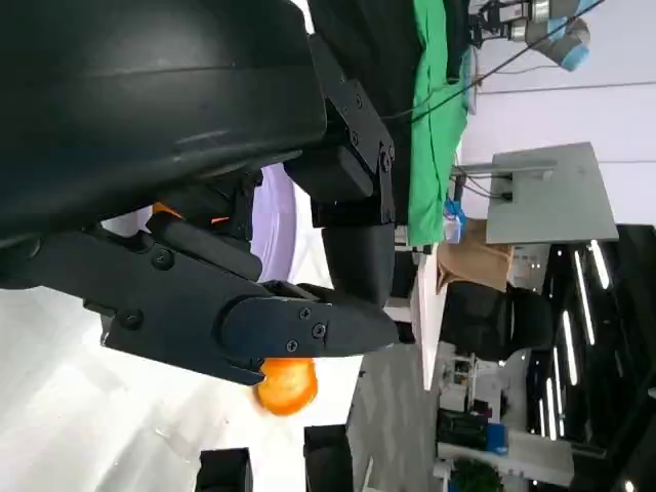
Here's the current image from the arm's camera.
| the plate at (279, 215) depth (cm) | 40.5 |
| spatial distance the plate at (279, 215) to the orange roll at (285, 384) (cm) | 16.5 |
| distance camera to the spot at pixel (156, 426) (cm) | 27.7 |
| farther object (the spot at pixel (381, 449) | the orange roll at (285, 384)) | spot at pixel (381, 449) |
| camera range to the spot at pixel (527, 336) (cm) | 204.3 |
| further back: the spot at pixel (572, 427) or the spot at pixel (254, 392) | spot at pixel (572, 427) |
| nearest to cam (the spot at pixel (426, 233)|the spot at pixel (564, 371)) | spot at pixel (426, 233) |
